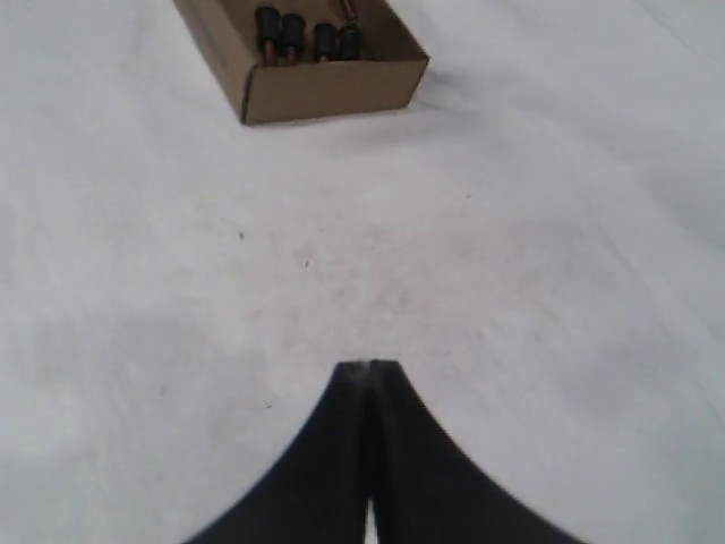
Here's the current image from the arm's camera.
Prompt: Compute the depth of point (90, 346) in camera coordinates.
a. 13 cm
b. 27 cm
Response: b. 27 cm

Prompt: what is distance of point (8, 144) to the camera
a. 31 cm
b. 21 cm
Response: a. 31 cm

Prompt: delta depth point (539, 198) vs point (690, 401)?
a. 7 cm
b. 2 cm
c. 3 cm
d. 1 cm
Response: a. 7 cm

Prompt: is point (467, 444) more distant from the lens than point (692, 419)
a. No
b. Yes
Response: a. No

